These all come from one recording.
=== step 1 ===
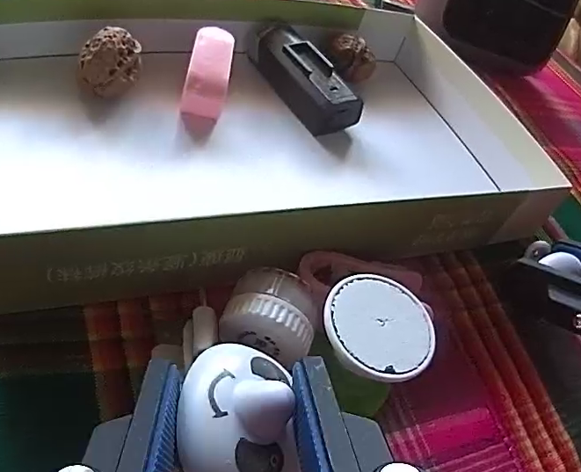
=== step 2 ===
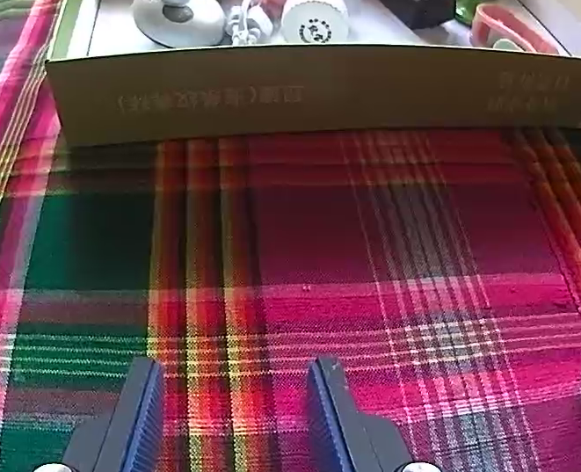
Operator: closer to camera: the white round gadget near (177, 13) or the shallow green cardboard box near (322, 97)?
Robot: shallow green cardboard box
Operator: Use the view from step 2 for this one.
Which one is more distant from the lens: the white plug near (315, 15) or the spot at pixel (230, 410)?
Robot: white plug near (315, 15)
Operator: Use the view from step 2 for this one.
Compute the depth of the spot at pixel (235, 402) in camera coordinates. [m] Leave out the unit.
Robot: 0.125
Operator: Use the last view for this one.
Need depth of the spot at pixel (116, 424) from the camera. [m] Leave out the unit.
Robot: 0.091
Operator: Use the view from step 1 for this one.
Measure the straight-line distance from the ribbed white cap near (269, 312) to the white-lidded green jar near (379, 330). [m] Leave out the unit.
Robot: 0.030
